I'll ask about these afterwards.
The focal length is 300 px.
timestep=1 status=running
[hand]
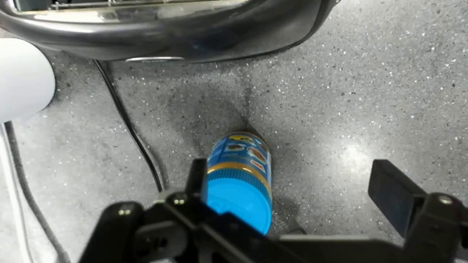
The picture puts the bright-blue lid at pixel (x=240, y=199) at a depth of 253 mm.
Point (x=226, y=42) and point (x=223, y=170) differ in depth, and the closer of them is point (x=226, y=42).
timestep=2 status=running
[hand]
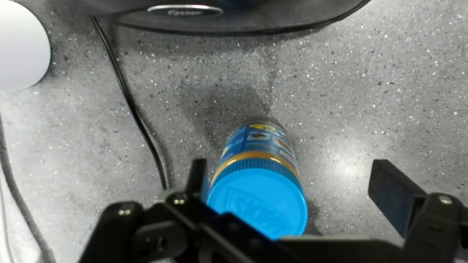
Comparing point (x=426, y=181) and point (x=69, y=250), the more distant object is point (x=69, y=250).
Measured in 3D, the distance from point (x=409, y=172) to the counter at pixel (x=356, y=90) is 110 mm.
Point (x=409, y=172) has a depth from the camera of 326 mm.
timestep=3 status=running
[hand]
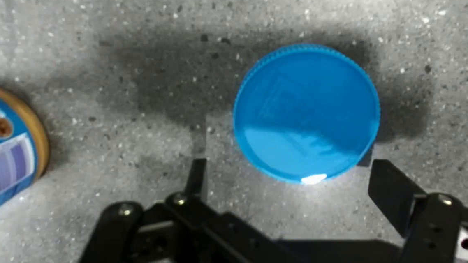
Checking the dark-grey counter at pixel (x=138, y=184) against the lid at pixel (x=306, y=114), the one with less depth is the lid.
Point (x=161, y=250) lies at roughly 114 mm from the camera.
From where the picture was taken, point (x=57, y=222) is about 214 mm away.
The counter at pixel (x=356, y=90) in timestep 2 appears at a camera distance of 307 mm.
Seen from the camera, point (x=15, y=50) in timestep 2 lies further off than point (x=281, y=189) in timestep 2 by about 73 mm.
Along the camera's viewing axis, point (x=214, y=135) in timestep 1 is 373 mm out.
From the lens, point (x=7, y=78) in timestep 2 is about 284 mm away.
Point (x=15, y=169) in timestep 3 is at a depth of 159 mm.
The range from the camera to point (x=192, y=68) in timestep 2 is 317 mm.
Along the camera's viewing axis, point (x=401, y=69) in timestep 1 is 327 mm out.
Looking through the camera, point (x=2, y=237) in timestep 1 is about 462 mm away.
